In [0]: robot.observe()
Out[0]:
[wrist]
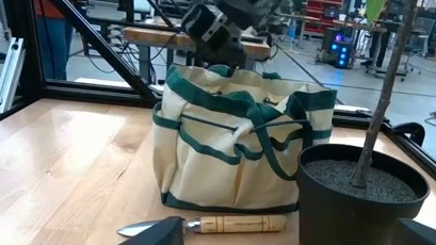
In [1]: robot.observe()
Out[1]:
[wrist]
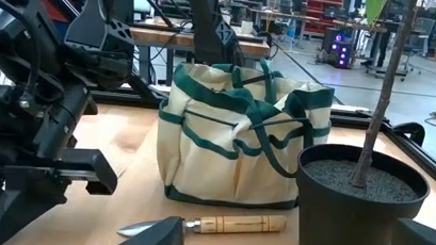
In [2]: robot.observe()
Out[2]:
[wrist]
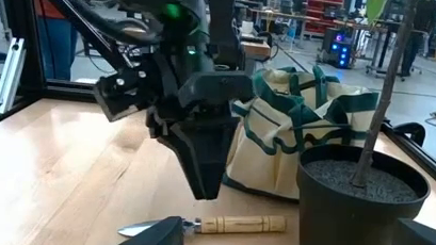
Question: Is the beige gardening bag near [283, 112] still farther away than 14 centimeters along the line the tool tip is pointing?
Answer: yes

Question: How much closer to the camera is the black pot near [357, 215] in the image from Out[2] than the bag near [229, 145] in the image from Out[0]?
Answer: 5.6 centimeters

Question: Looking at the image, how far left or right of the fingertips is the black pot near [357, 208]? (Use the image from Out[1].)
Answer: right: 6.6 centimeters

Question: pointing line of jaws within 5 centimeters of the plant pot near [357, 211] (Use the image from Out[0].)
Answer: no

